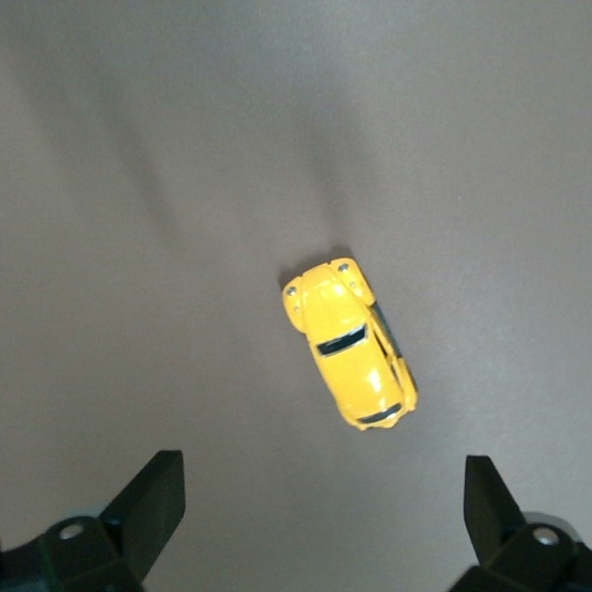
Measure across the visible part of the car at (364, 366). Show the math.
True span ≈ 10.0 cm
Opposite edges: (311, 269), (395, 423)
Apparent span = √((395 − 311)² + (423 − 269)²) = 175 px
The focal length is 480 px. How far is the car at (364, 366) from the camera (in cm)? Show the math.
Distance = focal length × true span ÷ apparent span = 480 × 10.0 ÷ 175 = 27.4 cm
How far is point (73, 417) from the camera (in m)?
0.301
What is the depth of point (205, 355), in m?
0.291
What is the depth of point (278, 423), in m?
0.306
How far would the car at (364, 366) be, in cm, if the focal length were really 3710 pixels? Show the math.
Distance = focal length × true span ÷ apparent span = 3710 × 10.0 ÷ 175 = 212.0 cm
